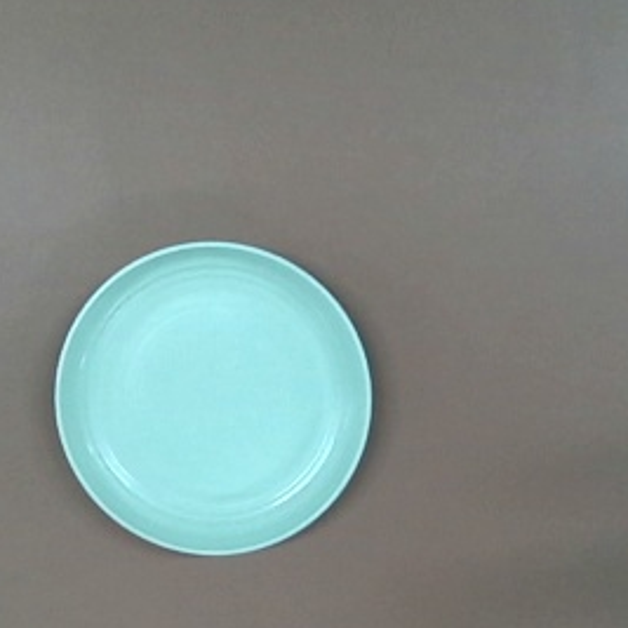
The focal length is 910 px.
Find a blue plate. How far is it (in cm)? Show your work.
Position in the image: (215, 396)
Edges: (57, 398), (370, 398)
Span in pixels = 370 − 57 = 313 px
Physical span ≈ 19.8 cm
Distance = focal length × physical span ÷ span in pixels = 910 × 19.8 ÷ 313 = 57.6 cm
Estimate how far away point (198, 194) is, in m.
0.575
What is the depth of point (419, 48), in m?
0.556
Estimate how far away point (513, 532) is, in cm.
61.2
